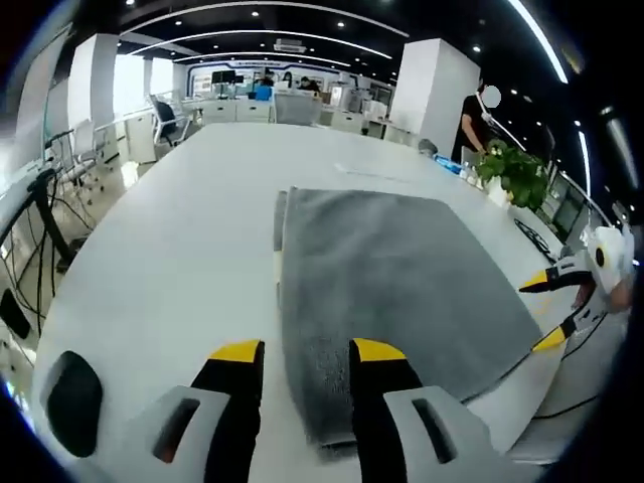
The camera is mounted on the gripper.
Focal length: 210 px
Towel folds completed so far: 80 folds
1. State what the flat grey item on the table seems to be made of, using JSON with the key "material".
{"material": "fabric"}
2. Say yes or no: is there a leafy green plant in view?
Yes, on the right.
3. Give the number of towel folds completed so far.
80 folds
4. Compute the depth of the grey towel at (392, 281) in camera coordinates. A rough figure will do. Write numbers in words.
twenty-two centimetres
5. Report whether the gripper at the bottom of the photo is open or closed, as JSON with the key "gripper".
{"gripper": "open"}
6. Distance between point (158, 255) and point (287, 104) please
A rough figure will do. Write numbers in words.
two hundred forty-five centimetres
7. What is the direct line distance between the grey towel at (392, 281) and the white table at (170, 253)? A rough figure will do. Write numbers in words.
twenty-five centimetres
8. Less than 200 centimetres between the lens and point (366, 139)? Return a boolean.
true
